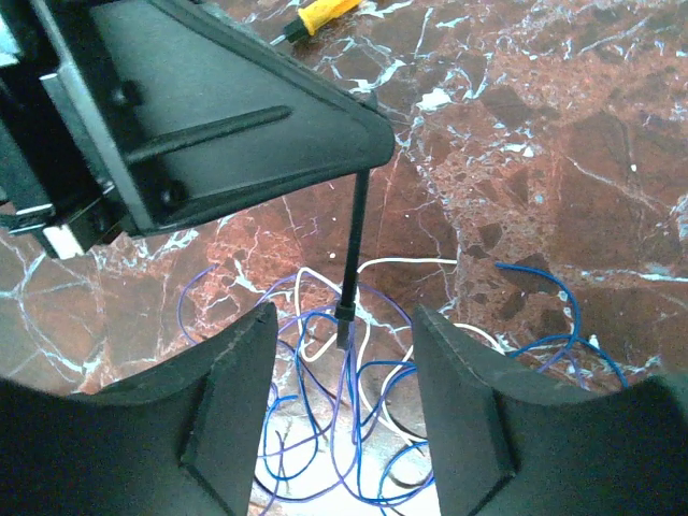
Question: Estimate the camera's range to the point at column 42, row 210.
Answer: approx. 10.8 centimeters

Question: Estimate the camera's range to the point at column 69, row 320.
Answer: approx. 33.4 centimeters

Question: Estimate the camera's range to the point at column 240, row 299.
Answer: approx. 29.4 centimeters

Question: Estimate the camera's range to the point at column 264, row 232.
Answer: approx. 29.6 centimeters

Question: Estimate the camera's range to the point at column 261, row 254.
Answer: approx. 29.4 centimeters

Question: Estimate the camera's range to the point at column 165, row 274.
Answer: approx. 31.4 centimeters

